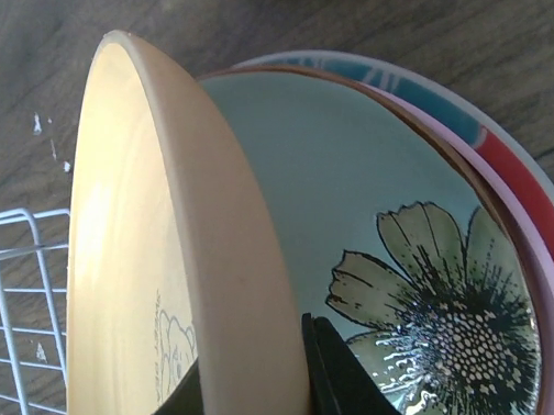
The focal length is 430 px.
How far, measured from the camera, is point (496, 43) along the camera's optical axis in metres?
0.15

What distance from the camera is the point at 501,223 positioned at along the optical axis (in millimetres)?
129

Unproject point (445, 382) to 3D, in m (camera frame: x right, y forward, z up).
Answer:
(0.060, 0.155, -0.062)

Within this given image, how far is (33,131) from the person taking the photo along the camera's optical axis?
0.32 meters

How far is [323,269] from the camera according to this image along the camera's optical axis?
17.1cm

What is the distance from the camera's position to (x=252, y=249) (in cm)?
7.2

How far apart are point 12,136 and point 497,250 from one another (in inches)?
13.94

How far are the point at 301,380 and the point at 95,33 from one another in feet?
0.88

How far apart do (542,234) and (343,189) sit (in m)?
0.06

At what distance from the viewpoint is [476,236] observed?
0.445ft

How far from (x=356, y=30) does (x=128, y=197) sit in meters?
0.12

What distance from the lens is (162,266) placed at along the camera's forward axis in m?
0.16

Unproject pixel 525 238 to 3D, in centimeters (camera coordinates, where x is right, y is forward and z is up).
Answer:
(7.4, 12.8, -0.9)

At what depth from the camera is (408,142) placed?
13.8cm

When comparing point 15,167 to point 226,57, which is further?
point 15,167

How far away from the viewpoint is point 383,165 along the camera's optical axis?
146mm

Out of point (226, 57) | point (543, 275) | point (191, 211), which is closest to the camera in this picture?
point (191, 211)

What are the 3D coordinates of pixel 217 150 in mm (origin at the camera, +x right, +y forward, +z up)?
(-11, 78, 10)

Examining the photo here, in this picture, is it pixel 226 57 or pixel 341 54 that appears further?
pixel 226 57

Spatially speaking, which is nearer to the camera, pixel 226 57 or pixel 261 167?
pixel 261 167

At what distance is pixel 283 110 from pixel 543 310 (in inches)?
4.05

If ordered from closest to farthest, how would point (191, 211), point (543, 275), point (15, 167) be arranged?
point (191, 211), point (543, 275), point (15, 167)

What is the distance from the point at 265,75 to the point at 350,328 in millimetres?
102
